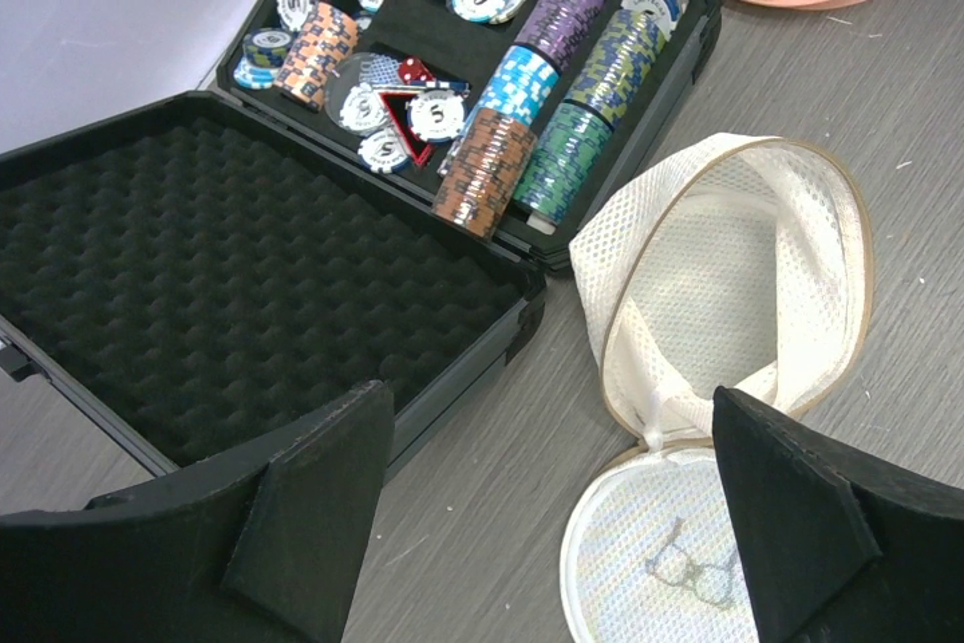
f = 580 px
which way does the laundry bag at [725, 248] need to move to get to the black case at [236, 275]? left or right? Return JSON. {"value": "left"}
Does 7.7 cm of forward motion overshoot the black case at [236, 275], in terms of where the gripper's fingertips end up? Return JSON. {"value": false}
